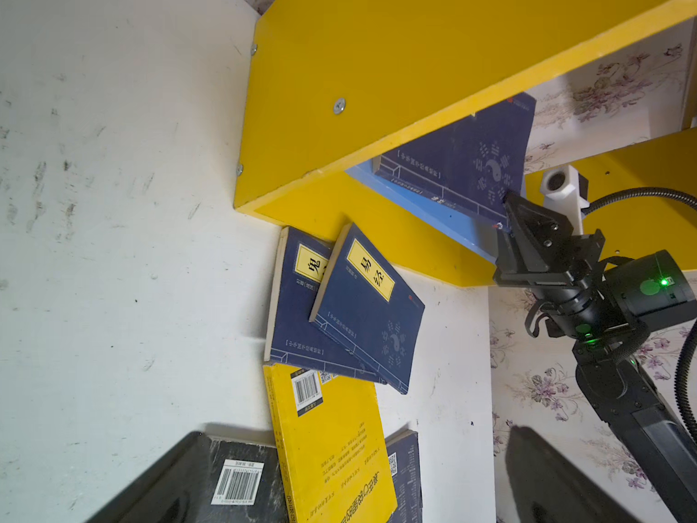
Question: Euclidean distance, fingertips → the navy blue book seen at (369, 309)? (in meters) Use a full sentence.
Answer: The Euclidean distance from the gripper fingertips to the navy blue book seen at (369, 309) is 0.287 meters.

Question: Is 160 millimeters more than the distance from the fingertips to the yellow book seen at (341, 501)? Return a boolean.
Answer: False

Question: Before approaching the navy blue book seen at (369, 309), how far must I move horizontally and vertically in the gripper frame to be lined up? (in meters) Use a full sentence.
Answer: In the gripper's frame, pointing the fingers straight at the navy blue book seen at (369, 309) calls for a shift of 0.013 meters right and 0.123 meters down.

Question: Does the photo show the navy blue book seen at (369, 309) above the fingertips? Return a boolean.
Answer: True.

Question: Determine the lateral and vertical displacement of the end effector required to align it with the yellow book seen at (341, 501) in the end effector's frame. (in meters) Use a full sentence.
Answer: To line the gripper up with the yellow book seen at (341, 501) in its own frame, it should move 0.018 meters left and 0.251 meters down.

